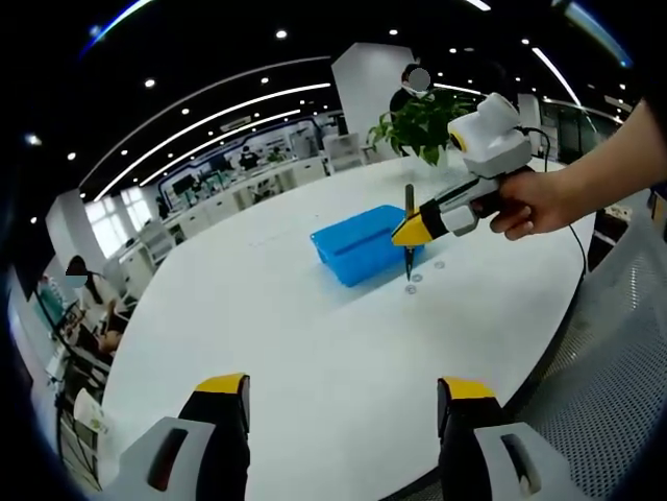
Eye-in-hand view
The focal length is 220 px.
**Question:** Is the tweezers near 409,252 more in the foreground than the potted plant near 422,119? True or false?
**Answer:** true

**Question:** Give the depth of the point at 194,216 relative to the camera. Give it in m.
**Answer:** Looks like 2.186m.

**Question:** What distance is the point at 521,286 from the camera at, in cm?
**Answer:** 23.1cm from the camera.

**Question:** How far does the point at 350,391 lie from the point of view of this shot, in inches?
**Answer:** 7.5in.

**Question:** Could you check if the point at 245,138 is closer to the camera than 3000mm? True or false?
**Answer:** false

